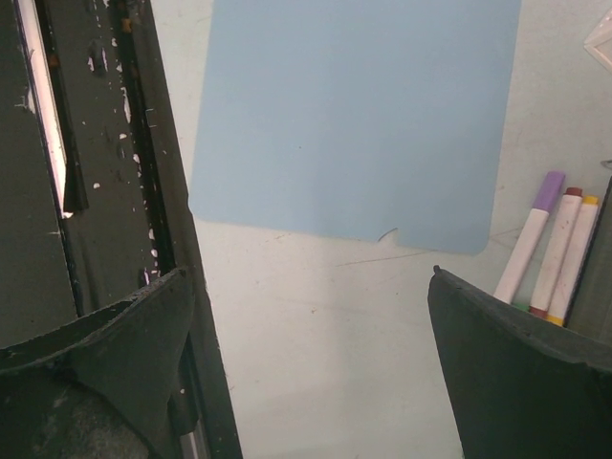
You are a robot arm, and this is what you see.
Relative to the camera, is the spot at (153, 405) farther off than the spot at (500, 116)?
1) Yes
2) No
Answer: 2
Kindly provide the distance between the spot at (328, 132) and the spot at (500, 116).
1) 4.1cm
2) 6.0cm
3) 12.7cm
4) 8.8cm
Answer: 3
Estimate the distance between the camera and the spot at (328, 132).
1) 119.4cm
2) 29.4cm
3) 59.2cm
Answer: 2
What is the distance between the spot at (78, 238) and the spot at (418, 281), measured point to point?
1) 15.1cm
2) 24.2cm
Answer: 2
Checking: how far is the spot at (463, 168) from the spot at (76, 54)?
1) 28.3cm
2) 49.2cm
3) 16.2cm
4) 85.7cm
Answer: 1
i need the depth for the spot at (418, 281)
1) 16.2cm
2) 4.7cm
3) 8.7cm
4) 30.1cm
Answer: 4
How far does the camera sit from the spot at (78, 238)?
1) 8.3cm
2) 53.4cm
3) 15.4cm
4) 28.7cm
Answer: 4
